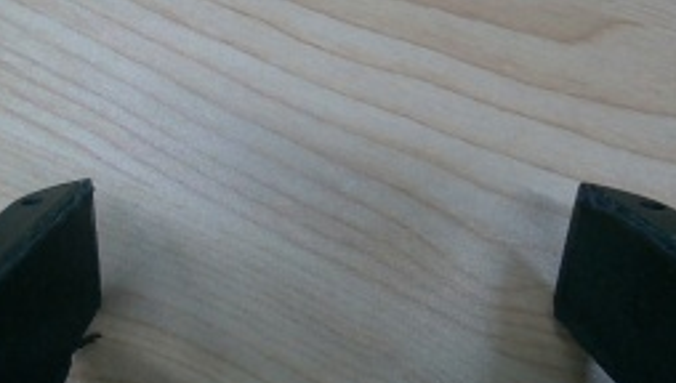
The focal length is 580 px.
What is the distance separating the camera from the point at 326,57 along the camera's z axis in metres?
0.13

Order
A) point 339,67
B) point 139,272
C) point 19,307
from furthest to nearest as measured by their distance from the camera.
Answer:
point 339,67
point 139,272
point 19,307

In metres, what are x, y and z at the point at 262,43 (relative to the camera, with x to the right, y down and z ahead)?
(-0.017, -0.033, 0.129)

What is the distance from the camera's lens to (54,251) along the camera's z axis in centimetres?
7.3

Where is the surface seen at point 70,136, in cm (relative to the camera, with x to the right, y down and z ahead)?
(-5.5, -1.1, 11.4)

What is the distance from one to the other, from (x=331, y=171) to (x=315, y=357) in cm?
3.7

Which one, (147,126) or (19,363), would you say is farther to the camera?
(147,126)

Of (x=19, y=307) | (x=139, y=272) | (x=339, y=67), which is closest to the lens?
(x=19, y=307)

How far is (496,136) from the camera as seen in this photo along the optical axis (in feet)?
0.40

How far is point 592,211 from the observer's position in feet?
0.28

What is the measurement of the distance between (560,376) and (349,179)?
0.165 feet

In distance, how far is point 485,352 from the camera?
0.10 m

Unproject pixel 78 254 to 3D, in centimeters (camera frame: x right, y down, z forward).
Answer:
(-3.8, 0.9, 8.0)

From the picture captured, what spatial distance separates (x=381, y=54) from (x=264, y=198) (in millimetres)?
44

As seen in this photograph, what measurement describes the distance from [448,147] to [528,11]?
43 mm

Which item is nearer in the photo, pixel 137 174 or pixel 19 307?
pixel 19 307

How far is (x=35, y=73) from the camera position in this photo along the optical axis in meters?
0.12

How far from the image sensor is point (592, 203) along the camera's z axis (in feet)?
0.29

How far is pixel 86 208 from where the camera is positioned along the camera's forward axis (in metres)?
0.08

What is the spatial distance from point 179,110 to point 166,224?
0.03 metres

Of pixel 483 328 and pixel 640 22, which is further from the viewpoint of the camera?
pixel 640 22

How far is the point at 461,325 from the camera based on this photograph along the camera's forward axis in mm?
104

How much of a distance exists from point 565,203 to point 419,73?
40 millimetres
